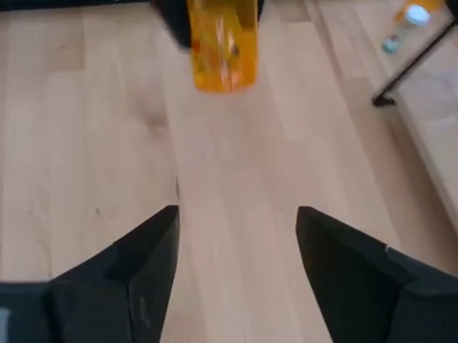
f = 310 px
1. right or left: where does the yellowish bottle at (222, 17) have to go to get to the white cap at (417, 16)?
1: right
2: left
1
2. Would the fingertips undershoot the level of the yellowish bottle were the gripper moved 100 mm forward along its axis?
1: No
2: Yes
1
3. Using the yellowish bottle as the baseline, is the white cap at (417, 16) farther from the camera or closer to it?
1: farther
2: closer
1
